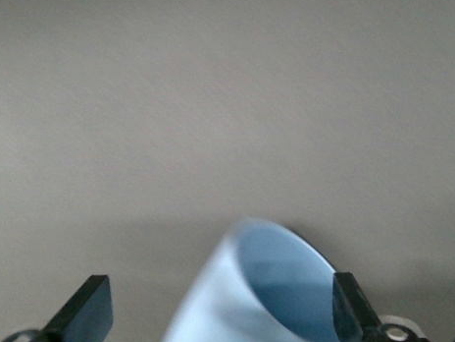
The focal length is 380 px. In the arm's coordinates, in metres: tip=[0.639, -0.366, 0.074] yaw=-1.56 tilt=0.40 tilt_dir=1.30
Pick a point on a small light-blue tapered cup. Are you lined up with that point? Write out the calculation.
Small light-blue tapered cup: at (254, 317)
Spot straight below the gripper: (240, 285)
Error right in the image ≈ 0.009 m
Error up in the image ≈ -0.012 m
Image right, in the arm's axes = (cos(yaw), sin(yaw)) = (cos(-1.56), sin(-1.56)) = (0.011, -1.000)
Image up, in the arm's axes = (-sin(yaw), cos(yaw)) = (1.000, 0.011)
Move = error right × image right + error up × image up = 0.009 × (0.011, -1.000) + (-0.012) × (1.000, 0.011) = (-0.012, -0.009) m
New position = tip + move = (0.639, -0.366) + (-0.012, -0.009) = (0.627, -0.375) m
Length of the move = √((-0.012)² + (-0.009)²) = 0.015 m
Lined up (within 0.02 m)? 0.015 < 0.02, so yes
